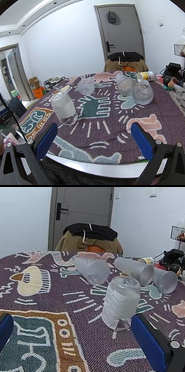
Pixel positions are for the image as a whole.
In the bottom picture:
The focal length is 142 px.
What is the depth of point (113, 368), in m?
0.185
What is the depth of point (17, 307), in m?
0.317
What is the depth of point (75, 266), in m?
0.583
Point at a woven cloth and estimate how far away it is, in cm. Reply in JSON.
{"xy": [36, 297], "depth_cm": 37.0}
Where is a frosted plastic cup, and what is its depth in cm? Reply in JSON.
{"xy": [134, 269], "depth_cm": 51.0}
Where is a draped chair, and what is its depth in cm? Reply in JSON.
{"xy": [90, 240], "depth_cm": 129.6}
